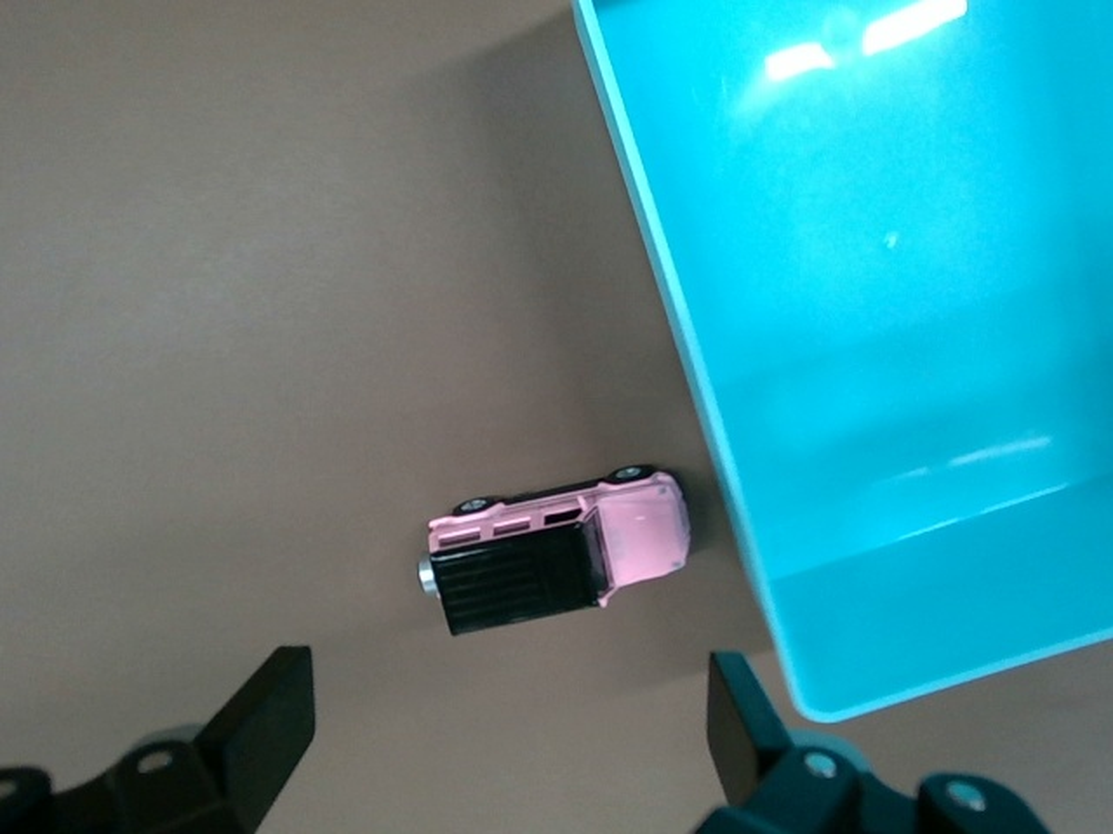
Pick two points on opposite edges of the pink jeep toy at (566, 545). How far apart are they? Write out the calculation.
Physical size ≈ 13.1 cm
Edge pixels: (419, 576), (687, 521)
Apparent size = √((687 - 419)² + (576 - 521)²) = 274 px
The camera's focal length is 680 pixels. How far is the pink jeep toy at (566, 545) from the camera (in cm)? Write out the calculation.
Depth = focal length · physical size / apparent size = 680 · 13.1 / 274 = 32.5 cm
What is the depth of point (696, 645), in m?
0.366
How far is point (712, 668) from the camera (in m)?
0.141
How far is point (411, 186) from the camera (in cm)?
31.5
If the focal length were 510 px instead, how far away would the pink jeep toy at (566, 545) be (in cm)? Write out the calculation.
Depth = focal length · physical size / apparent size = 510 · 13.1 / 274 = 24.4 cm
